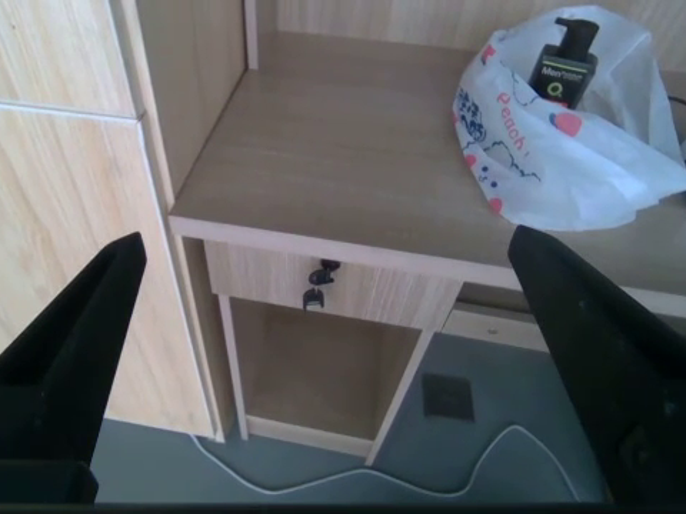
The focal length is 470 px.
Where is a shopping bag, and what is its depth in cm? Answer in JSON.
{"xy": [568, 157], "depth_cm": 43.3}
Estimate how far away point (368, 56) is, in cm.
68.4
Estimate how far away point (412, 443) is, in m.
0.98
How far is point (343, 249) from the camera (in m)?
0.46
